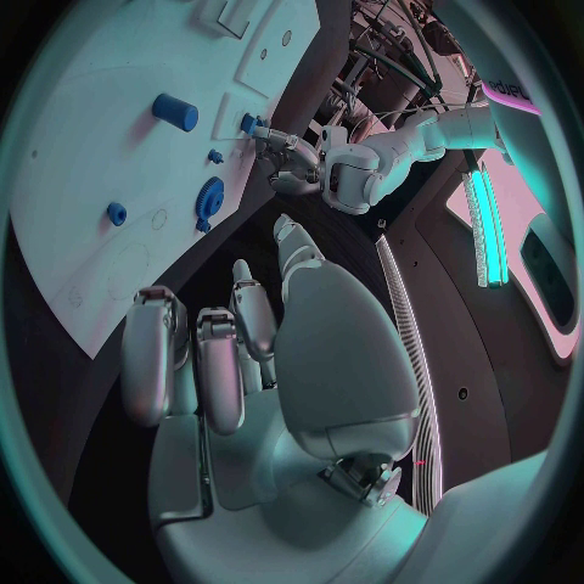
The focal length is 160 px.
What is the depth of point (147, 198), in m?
0.118
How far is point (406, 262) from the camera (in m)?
1.839
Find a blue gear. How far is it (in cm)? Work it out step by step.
Pixel: (209, 200)
Edges: (196, 227), (219, 179)
Apparent size = √((219 − 196)² + (227 − 179)²) = 53 px
Actual size ≈ 7.6 cm
Depth = focal length × actual size / apparent size = 160 × 7.6 / 53 = 22.9 cm
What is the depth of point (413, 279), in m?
1.637
